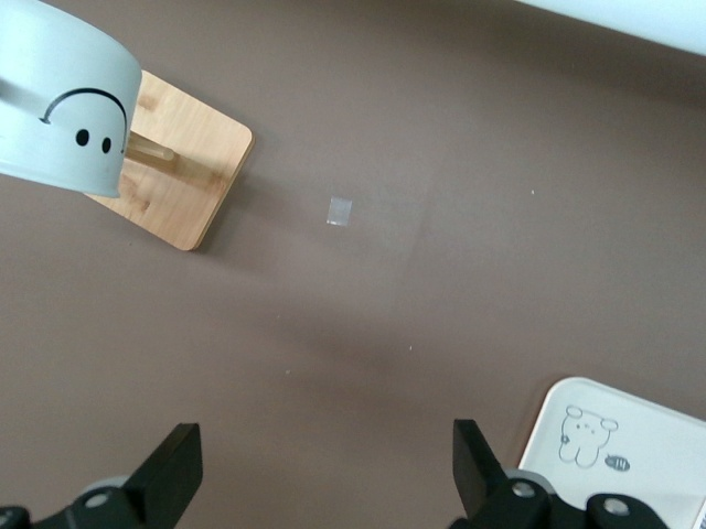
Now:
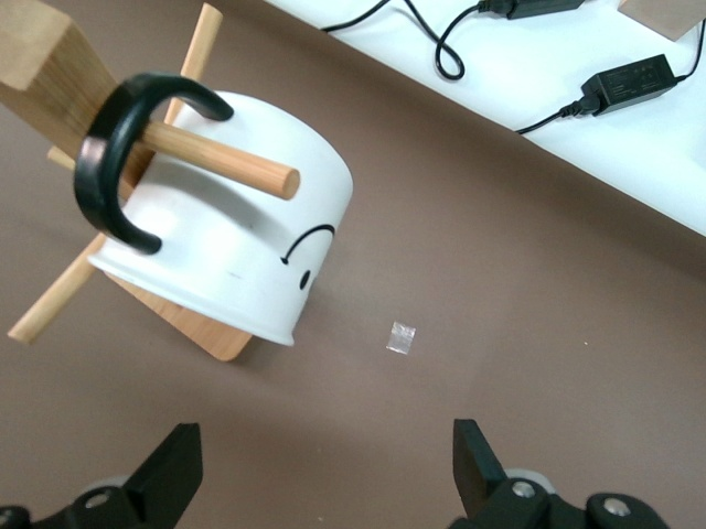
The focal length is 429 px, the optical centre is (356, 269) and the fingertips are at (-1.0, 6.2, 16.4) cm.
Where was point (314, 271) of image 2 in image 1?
[95, 131]
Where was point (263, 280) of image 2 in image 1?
[26, 137]
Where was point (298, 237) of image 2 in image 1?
[53, 100]
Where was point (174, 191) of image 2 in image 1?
out of view
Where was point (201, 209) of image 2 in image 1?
out of view
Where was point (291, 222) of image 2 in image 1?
[39, 87]
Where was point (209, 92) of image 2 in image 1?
out of view
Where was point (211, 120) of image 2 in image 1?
out of view
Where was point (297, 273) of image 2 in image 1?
[67, 132]
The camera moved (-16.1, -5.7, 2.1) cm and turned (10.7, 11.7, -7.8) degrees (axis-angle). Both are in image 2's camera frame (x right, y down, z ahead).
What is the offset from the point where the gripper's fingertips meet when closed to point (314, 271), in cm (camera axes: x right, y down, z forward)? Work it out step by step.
Same point in image 1: (95, 131)
Lens distortion: small
Without the rotation = (95, 131) rotated by (-10.7, -11.7, 7.8) degrees = (-5, 158)
Parallax in x = -5 - 314 = -319 px
Pixels from centre = -5 - 356 = -361 px
Depth = (focal length · move right - pixels from centre · move ahead) / parallax = (429 · (-16.1) - (-361) · 2.1) / (-319) = (-6906.9 - (-758.1)) / (-319) = -6148.8 / (-319) = 19.3 cm
Right of the camera = (x - centre x) · depth / focal length = (314 - 356) · 19.3 / 429 = -1.9 cm
Down from the camera = (y - centre y) · depth / focal length = (271 - 269) · 19.3 / 429 = 0.1 cm
Offset = (right, down, depth) - fingertips = (-1.9, 0.1, 19.3) - (-1.0, 6.2, 16.4) = (-0.9, -6.1, 2.9) cm
If I closed now, would that point be between the fingertips? no
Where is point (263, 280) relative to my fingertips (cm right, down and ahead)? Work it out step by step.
Same point in image 1: (26, 137)
Lens distortion: small
Without the rotation = (26, 137) rotated by (-10.7, -11.7, 7.8) degrees = (-96, 148)
Parallax in x = -96 - 263 = -359 px
Pixels from centre = -96 - 356 = -452 px
Depth = (focal length · move right - pixels from centre · move ahead) / parallax = (429 · (-16.1) - (-452) · 2.1) / (-359) = (-6906.9 - (-949.2)) / (-359) = -5957.7 / (-359) = 16.6 cm
Right of the camera = (x - centre x) · depth / focal length = (263 - 356) · 16.6 / 429 = -3.6 cm
Down from the camera = (y - centre y) · depth / focal length = (280 - 269) · 16.6 / 429 = 0.4 cm
Offset = (right, down, depth) - fingertips = (-3.6, 0.4, 16.6) - (-1.0, 6.2, 16.4) = (-2.6, -5.8, 0.2) cm
If I closed now, would that point be between the fingertips? no
